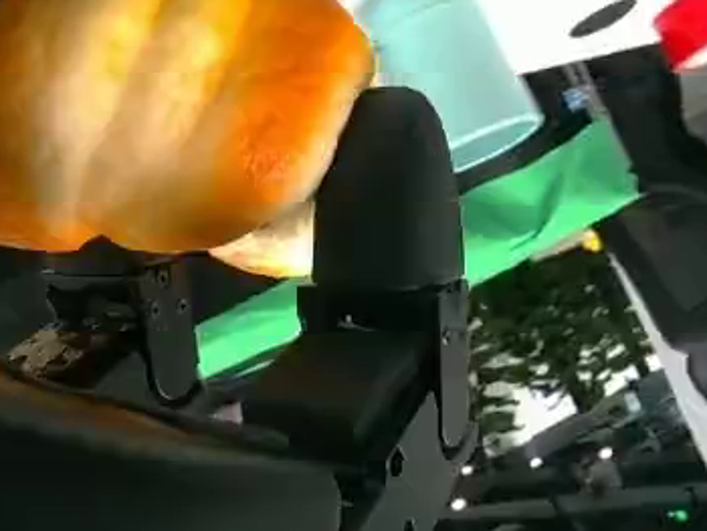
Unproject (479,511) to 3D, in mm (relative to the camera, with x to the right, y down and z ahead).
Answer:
(714, 1400, 4472)

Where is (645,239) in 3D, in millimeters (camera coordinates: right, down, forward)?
(499, -45, 1353)

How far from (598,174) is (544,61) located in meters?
0.477

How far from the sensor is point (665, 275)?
4.417ft

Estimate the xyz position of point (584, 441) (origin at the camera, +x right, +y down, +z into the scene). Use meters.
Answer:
(1.282, 0.978, 4.380)

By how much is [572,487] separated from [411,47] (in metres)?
4.382

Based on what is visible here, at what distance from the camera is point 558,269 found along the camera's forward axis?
4057mm

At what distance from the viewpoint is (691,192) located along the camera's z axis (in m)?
1.300

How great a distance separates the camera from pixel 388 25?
0.405m

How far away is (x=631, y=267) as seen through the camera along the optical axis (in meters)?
1.400

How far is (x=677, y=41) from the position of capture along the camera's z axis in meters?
0.669

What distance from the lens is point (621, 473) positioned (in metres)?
4.319

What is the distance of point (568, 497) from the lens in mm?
4385

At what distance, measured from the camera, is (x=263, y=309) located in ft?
2.934

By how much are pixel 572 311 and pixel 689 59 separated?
358.8 centimetres

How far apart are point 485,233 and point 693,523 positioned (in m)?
3.753

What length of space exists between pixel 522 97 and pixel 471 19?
48mm
